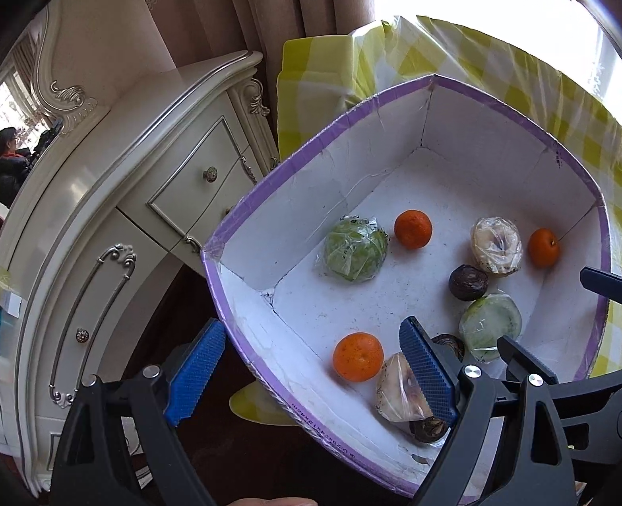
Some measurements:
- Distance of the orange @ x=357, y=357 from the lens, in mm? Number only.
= 175
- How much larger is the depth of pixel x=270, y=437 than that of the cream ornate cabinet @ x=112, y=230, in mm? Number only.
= 409
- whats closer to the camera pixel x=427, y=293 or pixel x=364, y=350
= pixel x=364, y=350
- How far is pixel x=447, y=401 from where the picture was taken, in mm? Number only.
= 60
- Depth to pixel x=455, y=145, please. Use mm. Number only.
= 255
